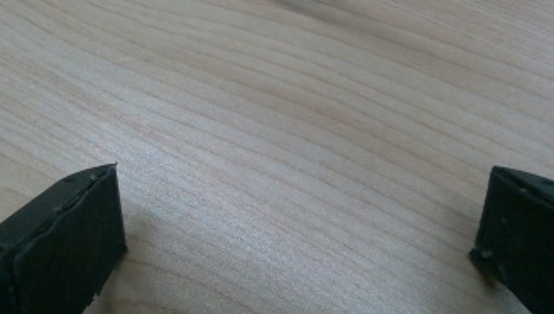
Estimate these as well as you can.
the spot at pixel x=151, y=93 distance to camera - 13.2 cm
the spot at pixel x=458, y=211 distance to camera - 11.5 cm
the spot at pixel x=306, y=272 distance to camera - 10.6 cm
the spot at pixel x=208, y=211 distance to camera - 11.3 cm
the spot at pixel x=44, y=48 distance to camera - 14.0 cm
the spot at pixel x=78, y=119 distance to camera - 12.6 cm
